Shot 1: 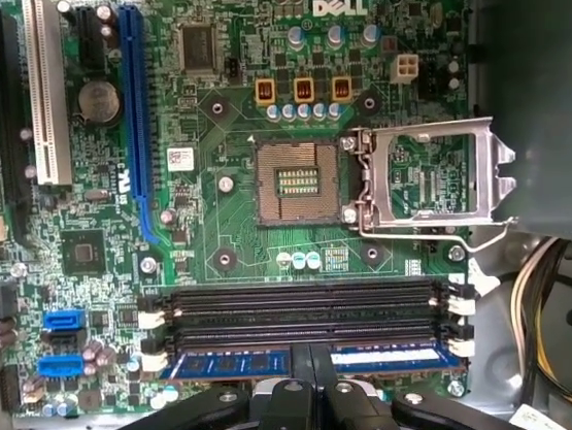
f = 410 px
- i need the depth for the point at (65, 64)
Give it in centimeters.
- 19.7 centimeters
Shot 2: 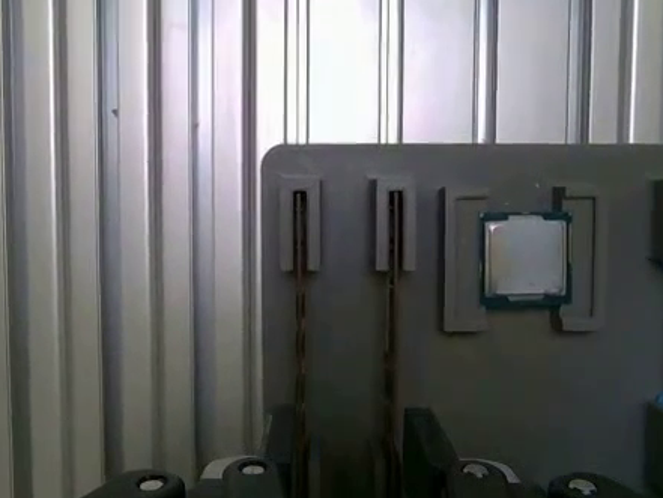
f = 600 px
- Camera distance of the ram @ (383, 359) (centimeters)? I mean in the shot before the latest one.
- 18.2 centimeters
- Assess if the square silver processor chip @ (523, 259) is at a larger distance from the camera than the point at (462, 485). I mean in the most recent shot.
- Yes
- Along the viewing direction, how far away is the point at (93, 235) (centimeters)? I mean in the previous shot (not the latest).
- 20.4 centimeters
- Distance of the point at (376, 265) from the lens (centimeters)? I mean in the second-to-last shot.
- 20.8 centimeters
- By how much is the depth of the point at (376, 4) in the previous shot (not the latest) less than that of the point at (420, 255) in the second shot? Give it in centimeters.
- 4.2 centimeters
